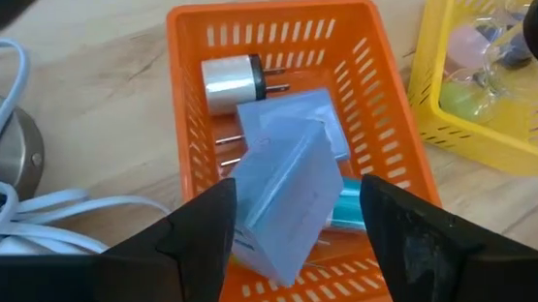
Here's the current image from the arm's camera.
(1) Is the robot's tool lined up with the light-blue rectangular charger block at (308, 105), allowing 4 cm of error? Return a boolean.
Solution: true
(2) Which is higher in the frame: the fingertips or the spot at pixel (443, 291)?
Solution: the fingertips
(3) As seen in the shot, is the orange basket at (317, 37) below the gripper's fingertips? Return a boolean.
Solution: false
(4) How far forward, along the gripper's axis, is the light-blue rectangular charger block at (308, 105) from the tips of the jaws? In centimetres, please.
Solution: 7.8
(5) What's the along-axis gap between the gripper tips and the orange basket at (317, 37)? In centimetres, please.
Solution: 10.4
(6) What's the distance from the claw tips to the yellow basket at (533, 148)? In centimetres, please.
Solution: 13.2
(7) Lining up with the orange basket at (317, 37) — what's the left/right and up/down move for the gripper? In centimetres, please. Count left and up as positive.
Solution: -1.6, +4.7
